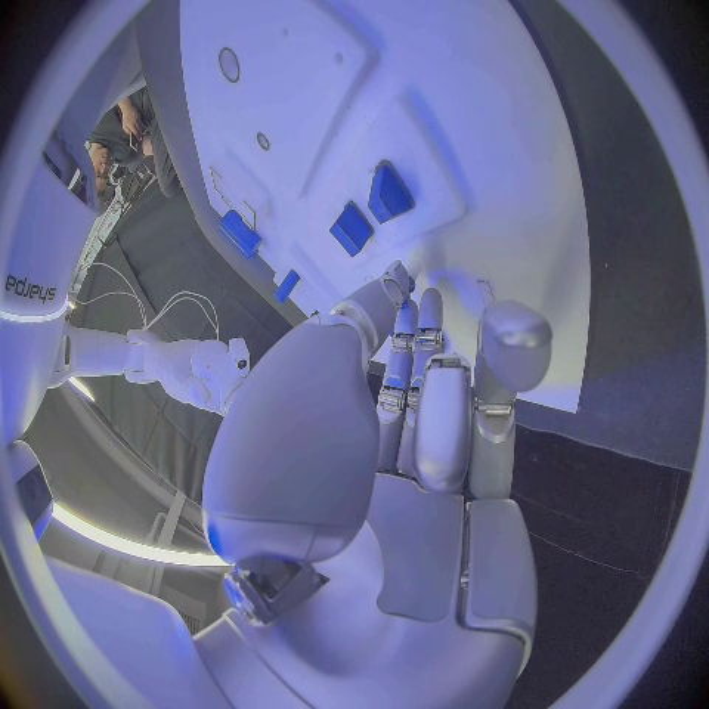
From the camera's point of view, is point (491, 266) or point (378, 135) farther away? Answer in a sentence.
My answer is point (491, 266).

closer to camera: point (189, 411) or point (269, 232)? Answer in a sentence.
The closer one is point (269, 232).

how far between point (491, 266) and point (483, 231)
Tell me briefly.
Close to 0.8 inches.

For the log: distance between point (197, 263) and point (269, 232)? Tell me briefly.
Around 48.9 inches, point to point.

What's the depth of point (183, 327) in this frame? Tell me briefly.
About 38.1 inches.

